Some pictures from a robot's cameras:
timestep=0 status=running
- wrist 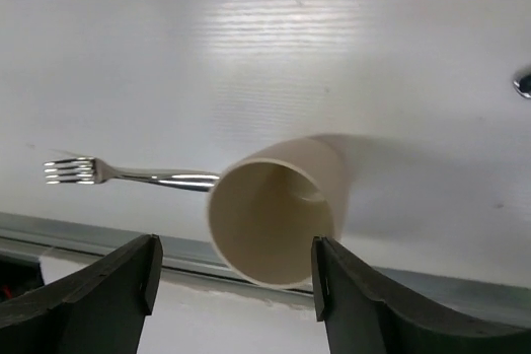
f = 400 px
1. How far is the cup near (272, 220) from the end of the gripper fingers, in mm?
Around 128 millimeters, I'd say.
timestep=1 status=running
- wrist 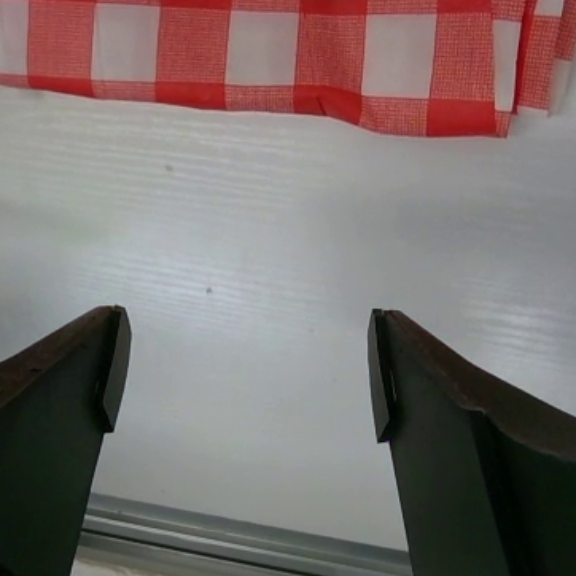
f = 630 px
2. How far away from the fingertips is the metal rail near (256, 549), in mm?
Looks like 254 millimeters.
